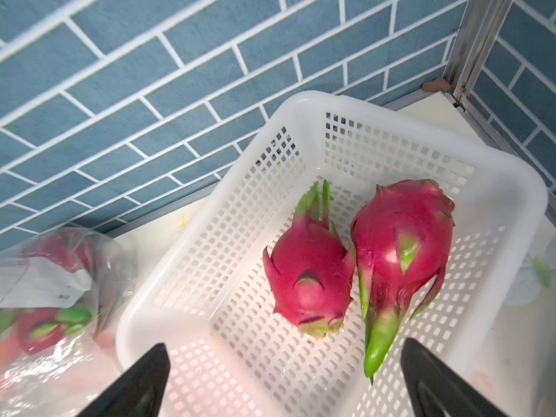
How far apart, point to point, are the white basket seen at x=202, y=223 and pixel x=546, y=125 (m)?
0.434
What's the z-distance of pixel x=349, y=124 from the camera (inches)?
11.7
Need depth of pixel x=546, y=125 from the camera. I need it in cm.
29.0
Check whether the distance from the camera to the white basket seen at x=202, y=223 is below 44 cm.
Yes.
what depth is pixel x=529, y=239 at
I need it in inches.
7.2
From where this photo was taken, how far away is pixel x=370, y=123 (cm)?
27.4
